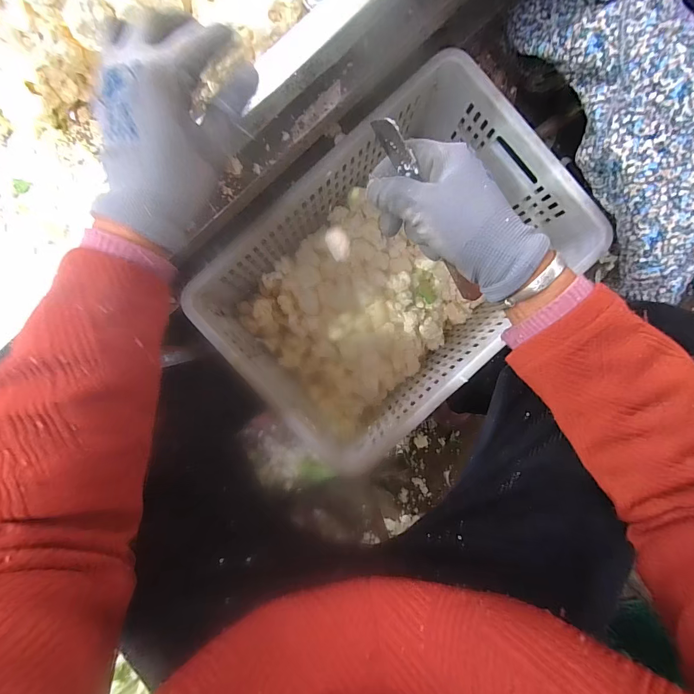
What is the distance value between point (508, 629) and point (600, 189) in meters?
0.507

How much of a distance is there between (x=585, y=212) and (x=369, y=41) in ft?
1.167

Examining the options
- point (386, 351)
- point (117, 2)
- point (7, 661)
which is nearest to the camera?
point (7, 661)

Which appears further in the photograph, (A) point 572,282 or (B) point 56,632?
(A) point 572,282

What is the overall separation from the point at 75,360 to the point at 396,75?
1.555 feet

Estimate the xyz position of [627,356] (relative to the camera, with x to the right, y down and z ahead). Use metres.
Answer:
(0.172, 0.006, 0.218)

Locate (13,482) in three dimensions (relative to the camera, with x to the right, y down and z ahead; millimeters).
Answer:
(-180, 73, 192)

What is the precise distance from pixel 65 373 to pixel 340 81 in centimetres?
35.9

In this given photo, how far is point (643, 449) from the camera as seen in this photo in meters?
0.219

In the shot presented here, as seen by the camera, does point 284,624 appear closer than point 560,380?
Yes

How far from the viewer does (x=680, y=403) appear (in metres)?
0.209

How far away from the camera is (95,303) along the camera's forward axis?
8.13 inches

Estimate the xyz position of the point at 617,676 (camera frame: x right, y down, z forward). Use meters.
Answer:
(0.101, 0.123, 0.133)

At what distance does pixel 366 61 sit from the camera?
372mm

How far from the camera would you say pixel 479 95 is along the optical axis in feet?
1.640

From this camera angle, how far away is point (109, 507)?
0.730 ft

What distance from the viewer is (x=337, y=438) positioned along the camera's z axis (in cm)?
64.0

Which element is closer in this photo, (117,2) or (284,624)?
(284,624)

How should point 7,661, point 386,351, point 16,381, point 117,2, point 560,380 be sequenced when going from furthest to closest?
point 386,351, point 117,2, point 560,380, point 16,381, point 7,661

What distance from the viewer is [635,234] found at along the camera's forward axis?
1.318 ft

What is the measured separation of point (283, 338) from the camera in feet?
2.044

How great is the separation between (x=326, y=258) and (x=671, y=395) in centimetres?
48.5

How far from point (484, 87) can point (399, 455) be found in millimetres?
649
